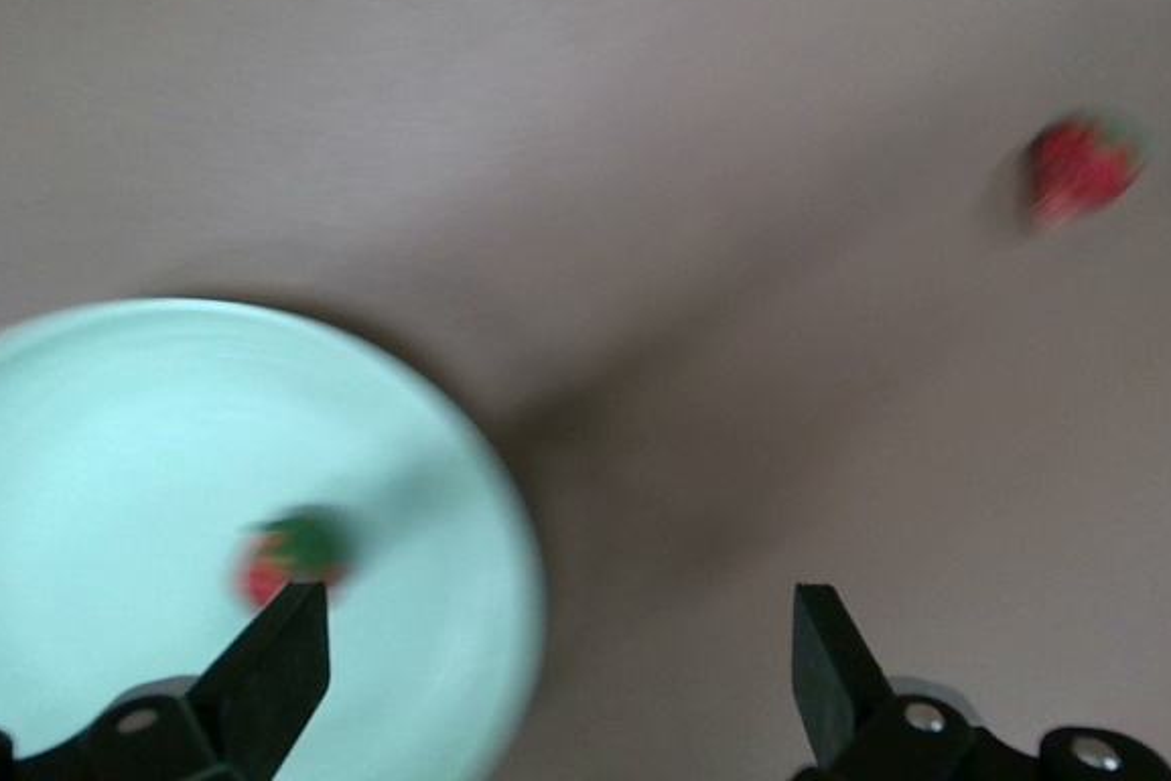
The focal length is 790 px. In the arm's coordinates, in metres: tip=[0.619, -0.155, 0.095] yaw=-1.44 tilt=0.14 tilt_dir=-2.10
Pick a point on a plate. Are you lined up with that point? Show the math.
Plate: pixel (134, 435)
Spot straight below the gripper: (548, 439)
Gap right in the image ≈ -0.128 m
Gap up in the image ≈ 0.011 m
Image right, in the arm's axes = (cos(yaw), sin(yaw)) = (cos(-1.44), sin(-1.44)) = (0.130, -0.991)
Image up, in the arm's axes = (-sin(yaw), cos(yaw)) = (0.991, 0.130)
Move = gap right × image right + gap up × image up = -0.128 × (0.130, -0.991) + 0.011 × (0.991, 0.130) = (-0.006, 0.128) m
New position = tip + move = (0.619, -0.155) + (-0.006, 0.128) = (0.613, -0.027) m
Distance to move = √((-0.006)² + 0.128²) = 0.128 m
Lined up (within 0.02 m)? 0.128 ≥ 0.02, so no
